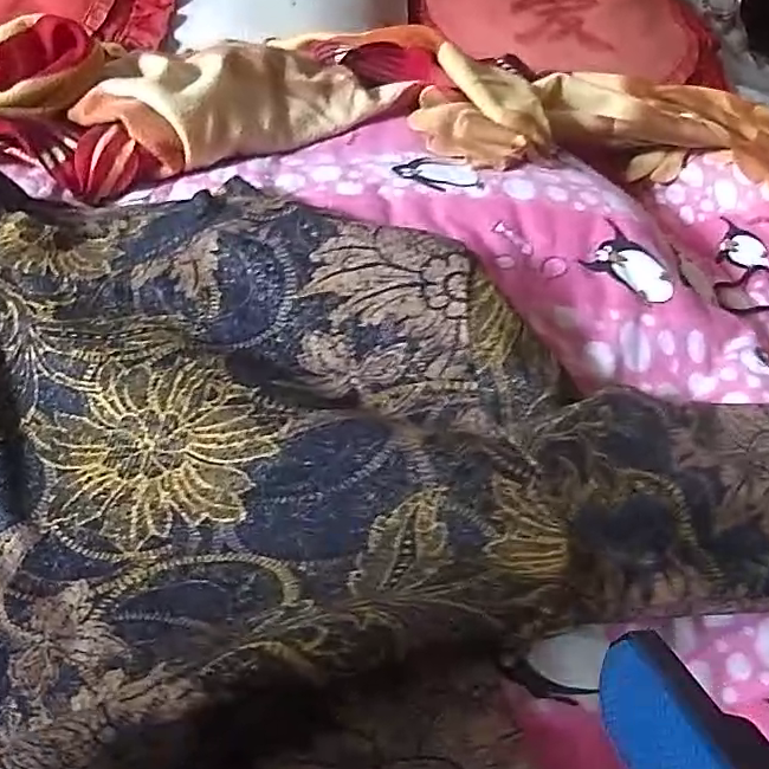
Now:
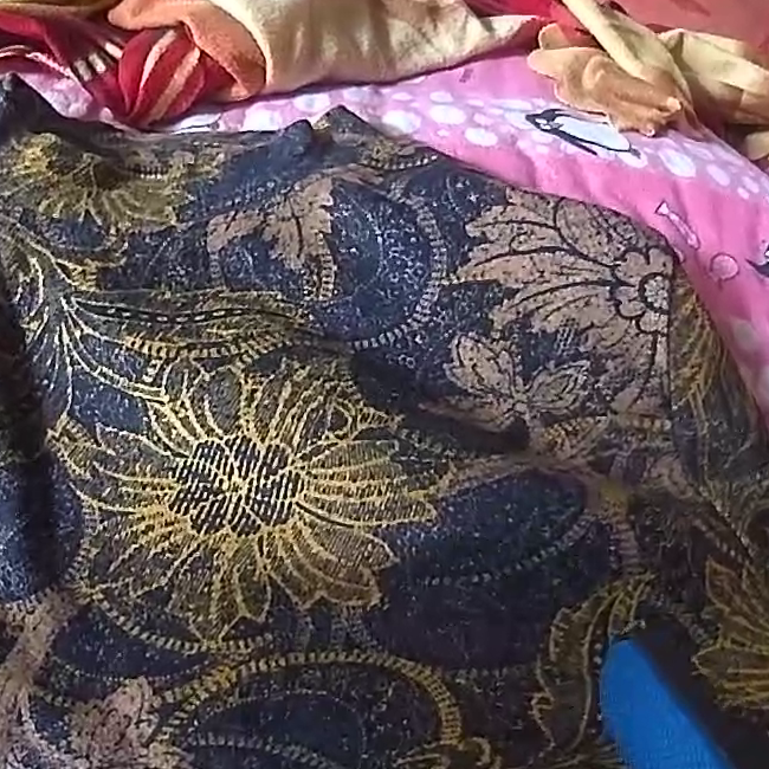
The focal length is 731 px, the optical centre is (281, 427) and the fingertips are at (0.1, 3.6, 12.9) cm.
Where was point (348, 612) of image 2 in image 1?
[224, 527]
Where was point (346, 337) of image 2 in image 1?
[227, 342]
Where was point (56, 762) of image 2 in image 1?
[20, 638]
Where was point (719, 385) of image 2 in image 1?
[519, 352]
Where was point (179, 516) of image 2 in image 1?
[109, 469]
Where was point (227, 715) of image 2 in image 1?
[138, 599]
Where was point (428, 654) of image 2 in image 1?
[281, 553]
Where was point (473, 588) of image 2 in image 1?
[311, 503]
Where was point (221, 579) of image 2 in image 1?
[137, 509]
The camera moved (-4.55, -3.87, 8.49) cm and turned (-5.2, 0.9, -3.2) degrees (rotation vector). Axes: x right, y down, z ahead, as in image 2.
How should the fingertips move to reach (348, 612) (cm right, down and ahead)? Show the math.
Same point in image 1: (224, 527)
Lens distortion: small
With the camera's turn undone = (224, 527) rotated by (5.2, -0.9, 3.2) degrees = (209, 457)
Shift in y = 457 - 612 = -155 px
Pixels from centre = 457 - 427 = 30 px
Depth = (focal length · move down - pixels from centre · move ahead) / shift = (731 · (-3.87) - 30 · 8.49) / (-155) = (-2828.97 - 254.7) / (-155) = -3083.67 / (-155) = 19.9 cm
Right of the camera ≈ 1.9 cm
Down from the camera ≈ 5.2 cm
From the fingertips = (right, down, depth) - fingertips = (1.9, 5.2, 19.9) - (0.1, 3.6, 12.9) = (1.8, 1.6, 7.0) cm
Is that point where the fingertips would close? no
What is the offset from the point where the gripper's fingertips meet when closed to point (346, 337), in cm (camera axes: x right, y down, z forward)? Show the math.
Same point in image 1: (227, 342)
Lens distortion: small
With the camera's turn undone = (227, 342) rotated by (5.2, -0.9, 3.2) degrees = (221, 270)
Shift in x = 221 - 346 = -125 px
Pixels from centre = 221 - 281 = -60 px
Depth = (focal length · move right - pixels from centre · move ahead) / shift = (731 · (-4.55) - (-60) · 8.49) / (-125) = (-3326.05 - (-509.4)) / (-125) = -2816.65 / (-125) = 22.5 cm
Right of the camera = (x - centre x) · depth / focal length = (346 - 281) · 22.5 / 731 = 2.0 cm
Down from the camera = (y - centre y) · depth / focal length = (337 - 427) · 22.5 / 731 = -2.8 cm
From the fingertips = (right, down, depth) - fingertips = (2.0, -2.8, 22.5) - (0.1, 3.6, 12.9) = (1.9, -6.4, 9.6) cm
Is that point where the fingertips would close? no
